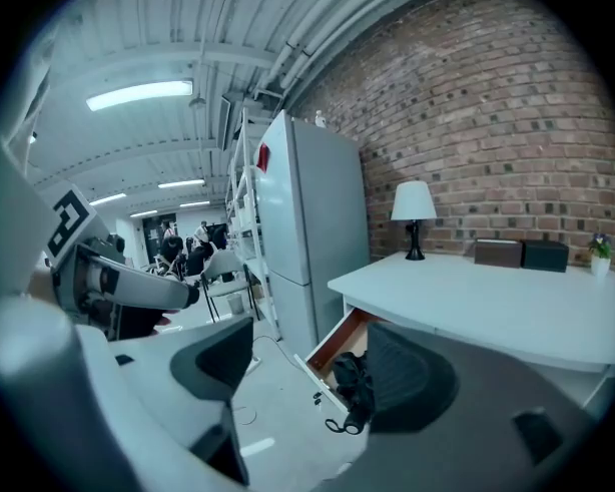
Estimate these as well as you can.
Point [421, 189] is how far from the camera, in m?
0.548m
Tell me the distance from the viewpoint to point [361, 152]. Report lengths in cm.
94.9cm
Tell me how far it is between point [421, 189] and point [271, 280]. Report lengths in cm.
103.2cm
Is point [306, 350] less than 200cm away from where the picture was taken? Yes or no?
Yes
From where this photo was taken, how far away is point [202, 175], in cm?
356.7cm
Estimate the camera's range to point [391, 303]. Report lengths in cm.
35.4cm
